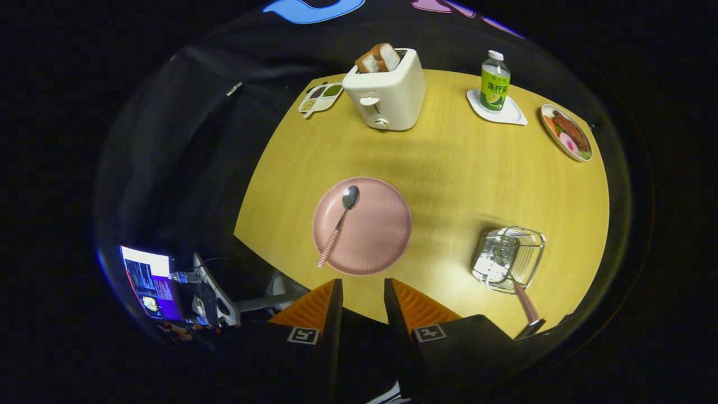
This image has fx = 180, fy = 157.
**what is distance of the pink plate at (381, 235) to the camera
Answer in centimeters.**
34.5

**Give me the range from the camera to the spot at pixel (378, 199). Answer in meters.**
0.361

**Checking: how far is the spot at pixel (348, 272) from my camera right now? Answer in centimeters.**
33.0

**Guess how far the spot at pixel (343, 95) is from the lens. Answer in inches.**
19.0

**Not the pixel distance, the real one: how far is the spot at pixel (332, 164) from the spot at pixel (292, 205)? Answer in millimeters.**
160

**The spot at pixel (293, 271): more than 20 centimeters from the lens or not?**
yes

